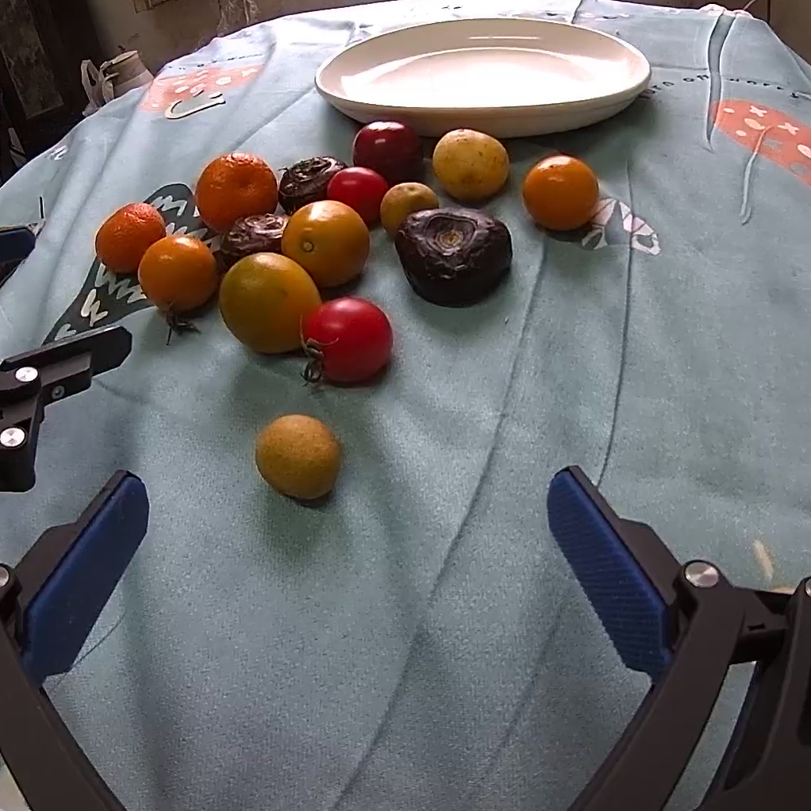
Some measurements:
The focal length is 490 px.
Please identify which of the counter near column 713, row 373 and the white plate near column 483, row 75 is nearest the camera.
The counter is in front.
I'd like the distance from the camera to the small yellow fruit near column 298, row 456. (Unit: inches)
Looks like 5.5 in.
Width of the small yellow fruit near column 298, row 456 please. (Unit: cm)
It measures about 2.7 cm.
